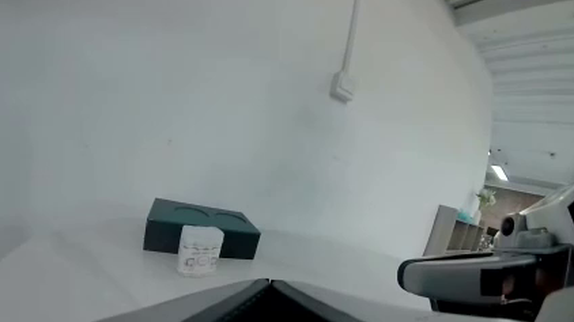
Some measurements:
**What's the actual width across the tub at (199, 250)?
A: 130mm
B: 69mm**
B

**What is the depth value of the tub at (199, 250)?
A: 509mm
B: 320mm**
B

